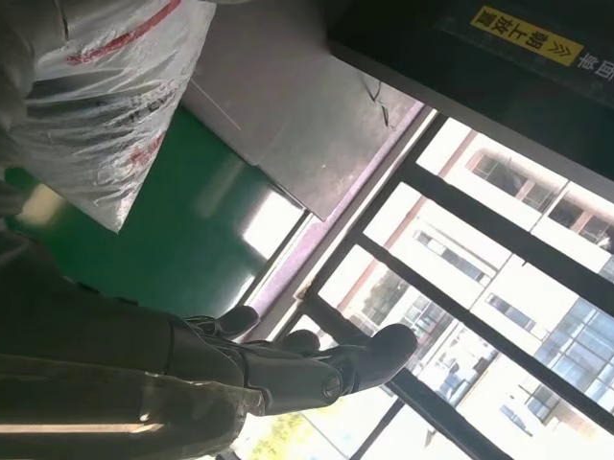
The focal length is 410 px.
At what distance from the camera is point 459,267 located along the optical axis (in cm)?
203.7

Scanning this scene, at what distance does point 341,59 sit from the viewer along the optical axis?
421mm

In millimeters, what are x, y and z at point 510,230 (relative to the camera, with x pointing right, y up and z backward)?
(983, -3, -1993)

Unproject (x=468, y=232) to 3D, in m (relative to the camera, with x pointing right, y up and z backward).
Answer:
(0.802, -0.012, -2.052)

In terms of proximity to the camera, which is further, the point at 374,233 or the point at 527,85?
the point at 374,233

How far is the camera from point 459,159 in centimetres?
207.3

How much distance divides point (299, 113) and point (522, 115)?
0.208m

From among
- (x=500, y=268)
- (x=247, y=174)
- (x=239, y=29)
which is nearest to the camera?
(x=239, y=29)

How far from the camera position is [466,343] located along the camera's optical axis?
1999 millimetres

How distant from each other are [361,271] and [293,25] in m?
1.837

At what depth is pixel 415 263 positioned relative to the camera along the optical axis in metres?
2.092

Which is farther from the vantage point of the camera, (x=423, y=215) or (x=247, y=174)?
(x=423, y=215)

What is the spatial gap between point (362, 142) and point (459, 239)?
161.1 centimetres

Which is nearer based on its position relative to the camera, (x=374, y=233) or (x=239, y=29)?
(x=239, y=29)

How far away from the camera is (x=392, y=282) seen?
2107mm

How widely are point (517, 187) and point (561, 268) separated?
17.07 inches

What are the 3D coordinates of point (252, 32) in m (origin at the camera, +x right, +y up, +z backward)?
(-0.040, 0.147, -0.307)

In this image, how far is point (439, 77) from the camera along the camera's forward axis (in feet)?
1.095

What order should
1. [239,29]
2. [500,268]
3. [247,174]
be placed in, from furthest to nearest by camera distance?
1. [500,268]
2. [247,174]
3. [239,29]

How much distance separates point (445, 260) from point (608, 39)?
1847mm

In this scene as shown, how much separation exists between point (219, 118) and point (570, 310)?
2.062 m

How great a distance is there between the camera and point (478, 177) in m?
2.074

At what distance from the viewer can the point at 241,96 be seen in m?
0.340
